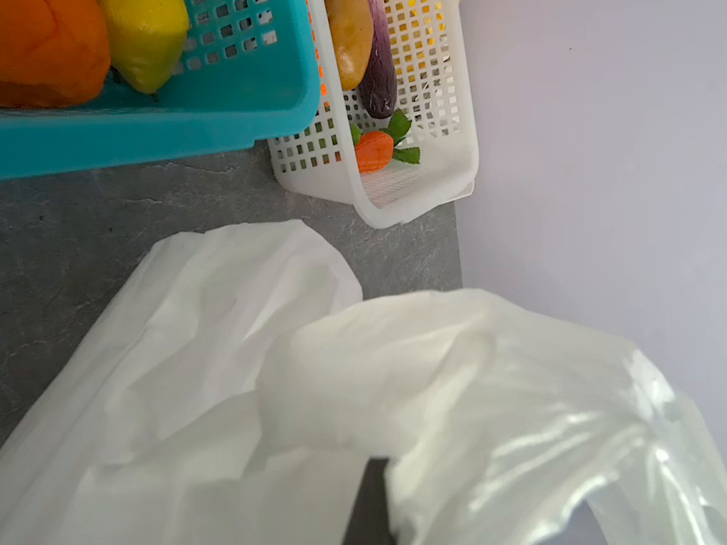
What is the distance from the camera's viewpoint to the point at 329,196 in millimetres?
326

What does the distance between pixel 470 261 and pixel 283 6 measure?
0.611 m

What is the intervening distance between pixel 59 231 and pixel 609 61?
70.7cm

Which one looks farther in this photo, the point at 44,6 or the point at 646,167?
the point at 646,167

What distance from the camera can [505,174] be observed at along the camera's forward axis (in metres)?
0.722

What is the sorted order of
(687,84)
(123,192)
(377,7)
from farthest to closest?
(687,84) > (377,7) > (123,192)

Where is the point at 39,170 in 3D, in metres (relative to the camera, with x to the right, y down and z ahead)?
(-0.103, -0.031, 0.142)

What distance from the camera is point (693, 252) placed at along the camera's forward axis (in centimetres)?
60.8

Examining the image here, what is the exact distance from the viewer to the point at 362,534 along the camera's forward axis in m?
0.073

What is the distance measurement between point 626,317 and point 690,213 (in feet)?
0.570

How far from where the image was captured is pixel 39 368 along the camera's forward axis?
0.231 meters

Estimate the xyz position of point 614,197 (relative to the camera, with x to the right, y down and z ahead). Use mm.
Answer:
(392, -111, 645)

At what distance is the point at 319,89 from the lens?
251 millimetres

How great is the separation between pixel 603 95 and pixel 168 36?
627 mm

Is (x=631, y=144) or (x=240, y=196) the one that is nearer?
(x=240, y=196)

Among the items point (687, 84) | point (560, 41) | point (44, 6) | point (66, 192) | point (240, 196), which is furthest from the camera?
point (560, 41)

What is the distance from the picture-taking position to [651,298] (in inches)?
25.48

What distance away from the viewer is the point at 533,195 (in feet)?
2.316

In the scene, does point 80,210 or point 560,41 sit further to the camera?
point 560,41

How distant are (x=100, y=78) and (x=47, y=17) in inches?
1.19

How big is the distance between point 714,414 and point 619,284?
8.65 inches

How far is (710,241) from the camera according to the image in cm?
59.4

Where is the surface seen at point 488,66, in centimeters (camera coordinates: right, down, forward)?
(21.5, -33.0, 70.0)
